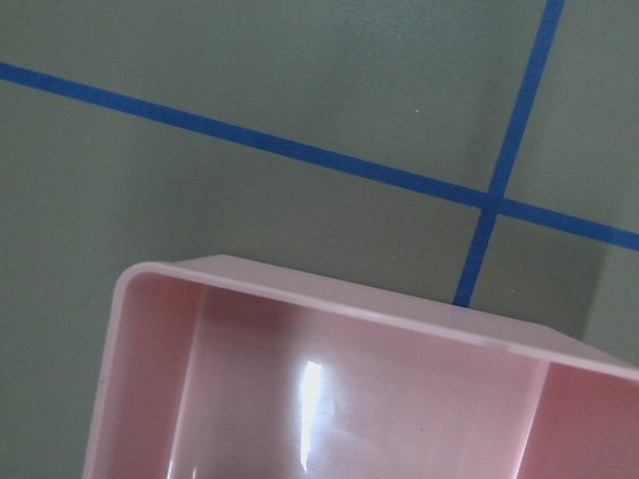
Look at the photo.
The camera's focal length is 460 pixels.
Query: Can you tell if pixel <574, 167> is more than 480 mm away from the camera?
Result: no
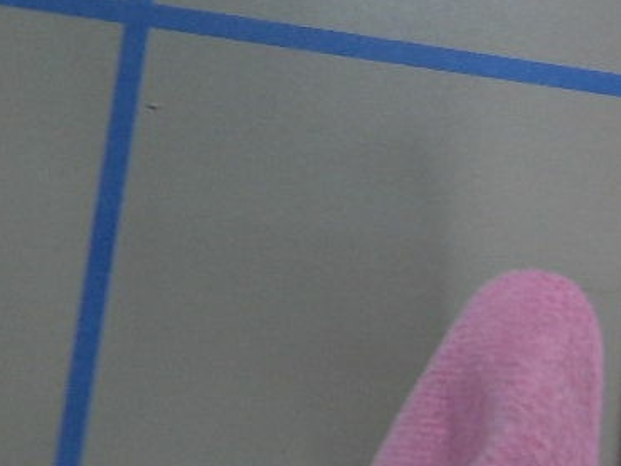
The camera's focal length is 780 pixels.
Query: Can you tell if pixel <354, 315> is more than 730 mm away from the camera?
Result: no
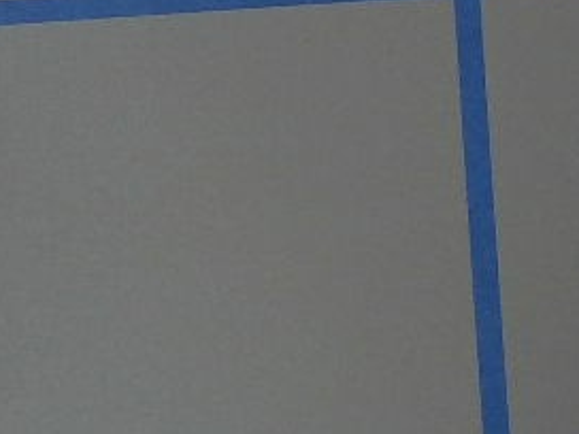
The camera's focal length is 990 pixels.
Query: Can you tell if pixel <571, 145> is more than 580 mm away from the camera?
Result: no
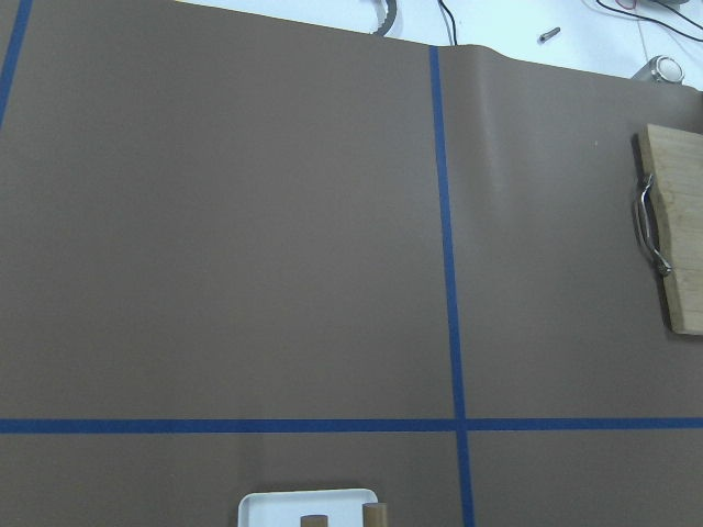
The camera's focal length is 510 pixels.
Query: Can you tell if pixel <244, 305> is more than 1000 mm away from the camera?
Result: no
